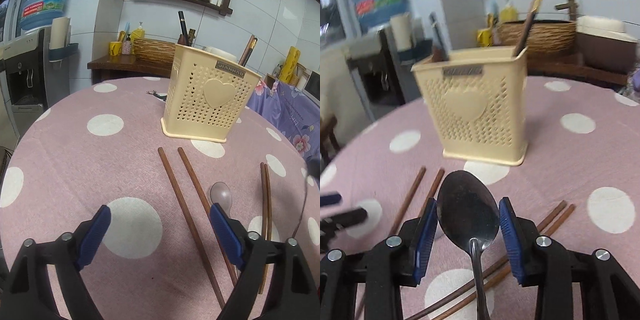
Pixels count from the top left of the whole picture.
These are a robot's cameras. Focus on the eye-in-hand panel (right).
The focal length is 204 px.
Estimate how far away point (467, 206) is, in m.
0.120
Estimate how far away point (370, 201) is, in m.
0.281
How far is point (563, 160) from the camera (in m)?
0.275
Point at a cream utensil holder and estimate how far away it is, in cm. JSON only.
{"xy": [478, 116], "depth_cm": 25.7}
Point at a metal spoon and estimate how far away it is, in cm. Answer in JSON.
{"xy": [469, 205], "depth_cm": 12.0}
